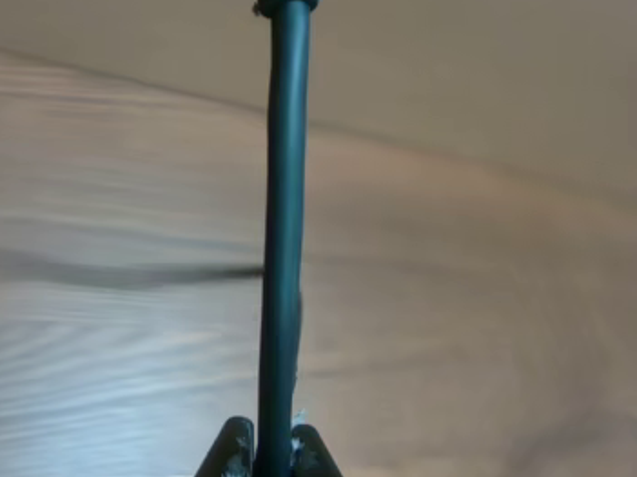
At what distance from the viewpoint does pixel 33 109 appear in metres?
0.53

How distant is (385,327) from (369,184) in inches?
6.78

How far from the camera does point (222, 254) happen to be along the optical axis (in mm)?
564

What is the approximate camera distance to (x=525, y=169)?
33.17 inches

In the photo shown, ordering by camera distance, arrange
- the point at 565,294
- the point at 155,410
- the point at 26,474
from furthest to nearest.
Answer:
1. the point at 565,294
2. the point at 155,410
3. the point at 26,474

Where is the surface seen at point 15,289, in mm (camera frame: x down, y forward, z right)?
(41, 458, -244)

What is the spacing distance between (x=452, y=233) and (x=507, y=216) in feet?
0.36

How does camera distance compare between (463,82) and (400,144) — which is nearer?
(463,82)

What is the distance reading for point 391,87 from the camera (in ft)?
2.12

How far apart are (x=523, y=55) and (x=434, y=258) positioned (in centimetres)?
23.9

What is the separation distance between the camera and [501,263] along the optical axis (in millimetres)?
758

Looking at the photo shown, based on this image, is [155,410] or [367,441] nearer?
[155,410]

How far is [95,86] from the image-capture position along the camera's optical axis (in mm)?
566

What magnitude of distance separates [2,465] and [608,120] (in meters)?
0.74

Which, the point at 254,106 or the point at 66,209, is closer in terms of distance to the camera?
the point at 66,209

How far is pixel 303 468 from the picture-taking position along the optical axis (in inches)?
2.92

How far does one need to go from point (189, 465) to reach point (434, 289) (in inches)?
13.40

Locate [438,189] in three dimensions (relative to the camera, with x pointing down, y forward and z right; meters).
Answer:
(-0.061, 0.751, 0.148)

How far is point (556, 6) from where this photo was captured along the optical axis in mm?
562

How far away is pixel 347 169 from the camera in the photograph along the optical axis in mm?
689

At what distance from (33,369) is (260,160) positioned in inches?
12.13

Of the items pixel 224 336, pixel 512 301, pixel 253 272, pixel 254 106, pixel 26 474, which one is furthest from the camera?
pixel 512 301

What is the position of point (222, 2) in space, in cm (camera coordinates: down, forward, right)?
(-20.6, 51.0, -8.5)
